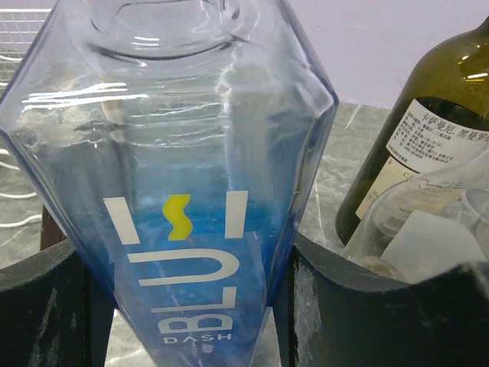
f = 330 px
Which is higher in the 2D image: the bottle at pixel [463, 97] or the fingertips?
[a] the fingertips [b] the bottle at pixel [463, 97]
[b]
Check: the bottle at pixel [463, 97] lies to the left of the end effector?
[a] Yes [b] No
[b]
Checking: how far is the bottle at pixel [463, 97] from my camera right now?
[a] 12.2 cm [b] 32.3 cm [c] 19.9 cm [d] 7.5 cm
[c]
